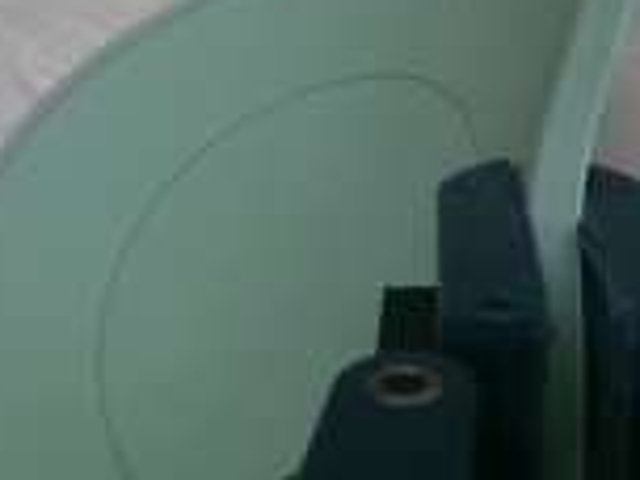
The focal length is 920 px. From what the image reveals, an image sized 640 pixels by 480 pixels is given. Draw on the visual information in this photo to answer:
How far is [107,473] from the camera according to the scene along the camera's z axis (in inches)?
5.74

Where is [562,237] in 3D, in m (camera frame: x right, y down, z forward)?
(0.024, 0.000, 0.089)

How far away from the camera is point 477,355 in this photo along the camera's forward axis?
2.94 inches

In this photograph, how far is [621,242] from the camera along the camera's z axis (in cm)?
8.5

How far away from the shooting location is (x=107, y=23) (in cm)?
20.8

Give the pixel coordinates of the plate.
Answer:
[263, 246]

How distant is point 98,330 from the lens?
0.530 feet

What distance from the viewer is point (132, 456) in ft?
0.476

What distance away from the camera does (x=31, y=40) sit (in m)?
0.210

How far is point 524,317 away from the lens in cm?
7.4
